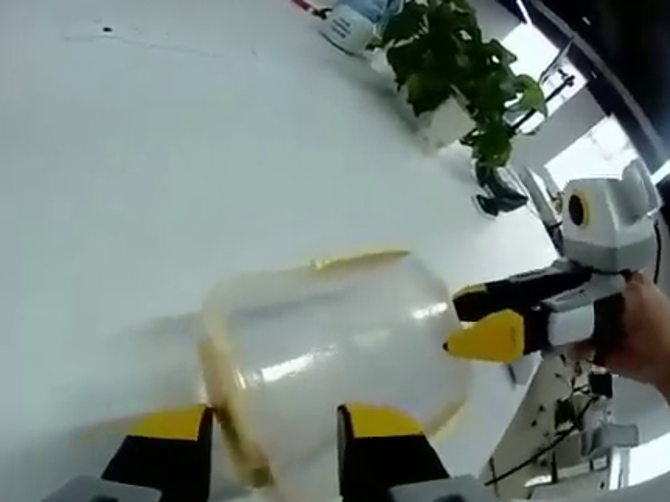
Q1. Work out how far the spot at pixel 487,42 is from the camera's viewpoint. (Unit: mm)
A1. Roughly 477 mm from the viewpoint.

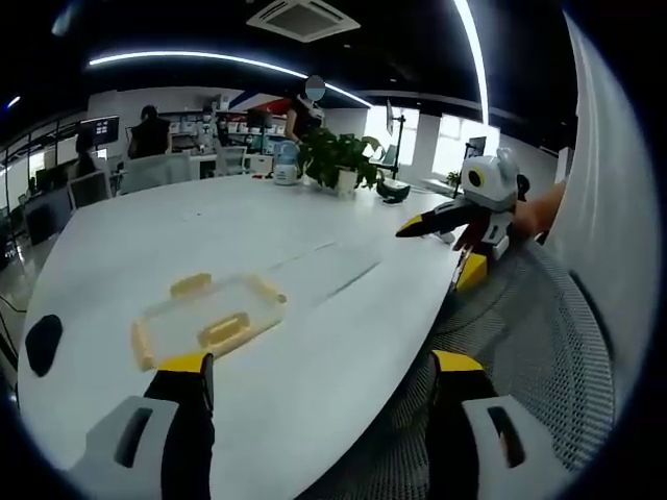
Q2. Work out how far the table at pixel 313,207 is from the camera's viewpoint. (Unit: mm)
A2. Roughly 702 mm from the viewpoint.

